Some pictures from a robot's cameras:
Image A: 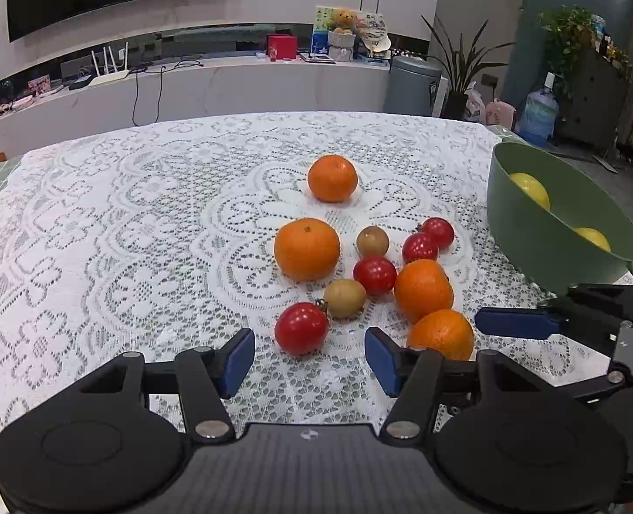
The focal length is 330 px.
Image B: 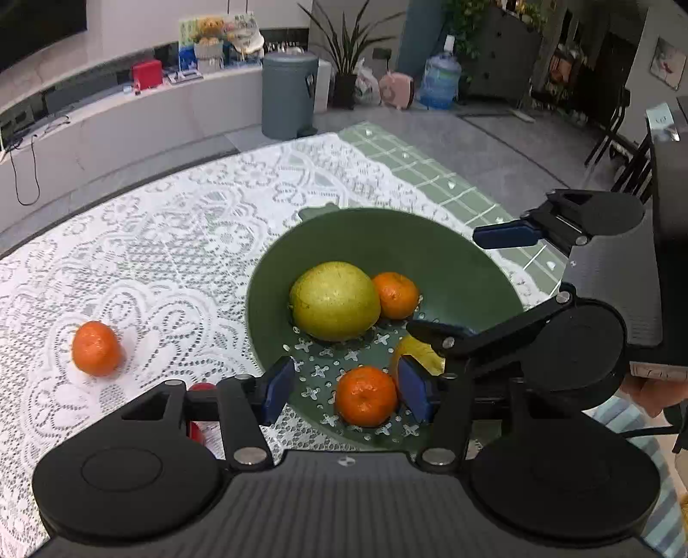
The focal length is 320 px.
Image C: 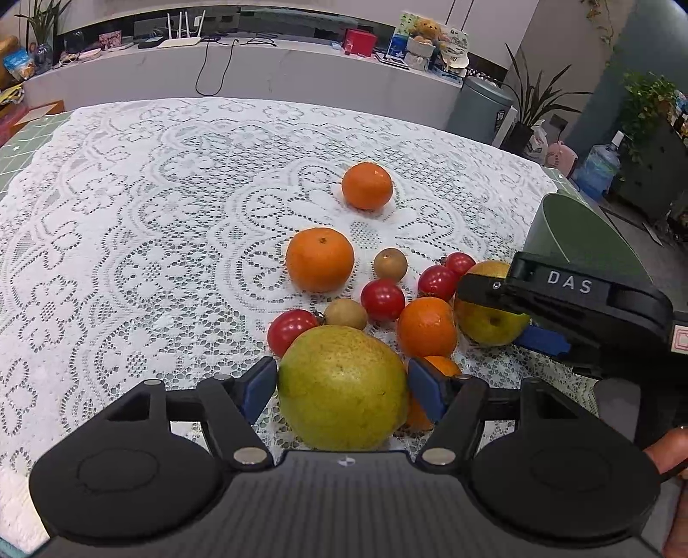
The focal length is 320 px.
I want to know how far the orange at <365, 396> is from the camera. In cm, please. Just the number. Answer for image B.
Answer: 20.4
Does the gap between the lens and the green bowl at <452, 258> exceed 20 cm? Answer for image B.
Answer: yes
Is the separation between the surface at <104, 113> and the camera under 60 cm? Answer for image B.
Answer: no
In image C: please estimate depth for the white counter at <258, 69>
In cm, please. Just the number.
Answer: 116.9
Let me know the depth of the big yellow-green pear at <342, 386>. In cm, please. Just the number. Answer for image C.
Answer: 12.5
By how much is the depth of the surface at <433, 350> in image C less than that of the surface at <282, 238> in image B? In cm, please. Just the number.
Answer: 4.0
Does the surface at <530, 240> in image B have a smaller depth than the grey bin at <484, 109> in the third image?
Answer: yes
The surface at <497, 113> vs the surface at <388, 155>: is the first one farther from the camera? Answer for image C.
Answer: yes
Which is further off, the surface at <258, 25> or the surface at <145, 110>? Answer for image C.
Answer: surface at <258, 25>
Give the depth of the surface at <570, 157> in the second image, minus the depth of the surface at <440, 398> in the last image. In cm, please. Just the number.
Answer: 191.4
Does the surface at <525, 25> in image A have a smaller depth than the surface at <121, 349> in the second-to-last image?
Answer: no
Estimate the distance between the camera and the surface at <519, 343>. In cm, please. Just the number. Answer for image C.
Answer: 21.9
